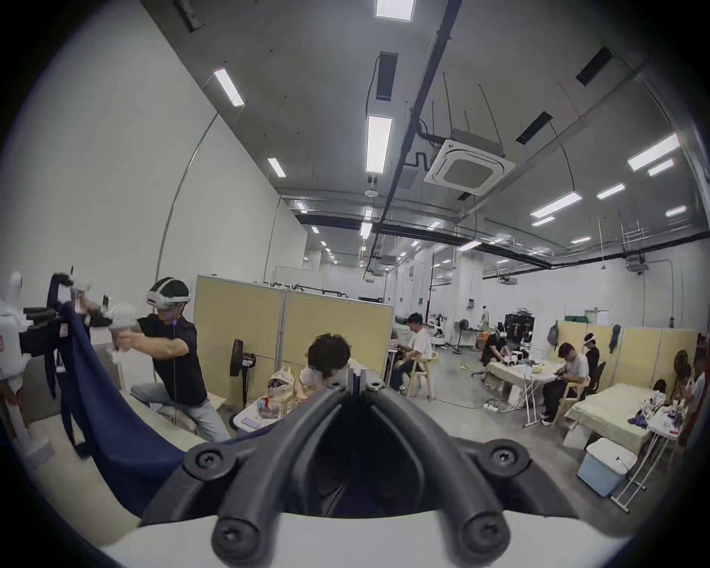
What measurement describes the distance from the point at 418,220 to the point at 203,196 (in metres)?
6.403

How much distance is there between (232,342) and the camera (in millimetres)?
1761

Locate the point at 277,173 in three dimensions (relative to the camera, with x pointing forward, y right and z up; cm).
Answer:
(633.0, -266.3, 381.4)

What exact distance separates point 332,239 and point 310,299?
536.0 cm

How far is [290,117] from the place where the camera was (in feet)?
12.332

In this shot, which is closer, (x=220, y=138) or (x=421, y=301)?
(x=220, y=138)

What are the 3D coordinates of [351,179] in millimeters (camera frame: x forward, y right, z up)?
(6283, -103, 3409)

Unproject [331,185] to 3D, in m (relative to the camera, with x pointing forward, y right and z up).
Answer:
(6.773, -0.829, 3.436)

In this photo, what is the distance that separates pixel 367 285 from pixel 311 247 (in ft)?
7.369

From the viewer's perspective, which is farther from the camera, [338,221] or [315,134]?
[338,221]

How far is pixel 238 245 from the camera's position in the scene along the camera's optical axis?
259.0 cm

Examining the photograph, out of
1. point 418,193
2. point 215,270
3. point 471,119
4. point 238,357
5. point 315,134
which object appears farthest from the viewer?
point 418,193

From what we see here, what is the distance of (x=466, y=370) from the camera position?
439.0 cm

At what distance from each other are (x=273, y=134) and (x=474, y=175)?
195.00 inches

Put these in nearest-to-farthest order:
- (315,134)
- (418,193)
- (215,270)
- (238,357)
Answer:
(238,357), (215,270), (315,134), (418,193)

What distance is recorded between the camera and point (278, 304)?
1.876 meters

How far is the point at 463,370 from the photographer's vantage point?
4.459 metres

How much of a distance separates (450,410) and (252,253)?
3.795 m

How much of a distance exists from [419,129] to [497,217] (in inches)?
247.58

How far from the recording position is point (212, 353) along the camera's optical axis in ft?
5.639

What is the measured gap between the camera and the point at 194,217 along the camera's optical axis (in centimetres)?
163.4

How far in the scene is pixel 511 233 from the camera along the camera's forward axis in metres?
6.876

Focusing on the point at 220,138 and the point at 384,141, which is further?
the point at 384,141
